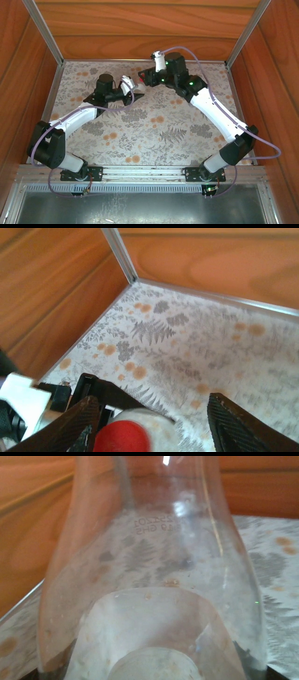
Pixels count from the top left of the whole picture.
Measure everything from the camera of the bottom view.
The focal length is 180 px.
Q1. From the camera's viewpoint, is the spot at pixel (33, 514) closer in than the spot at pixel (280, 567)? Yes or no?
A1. no

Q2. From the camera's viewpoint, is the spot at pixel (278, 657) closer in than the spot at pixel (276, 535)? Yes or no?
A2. yes

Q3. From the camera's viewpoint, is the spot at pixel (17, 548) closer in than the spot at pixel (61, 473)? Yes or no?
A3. yes

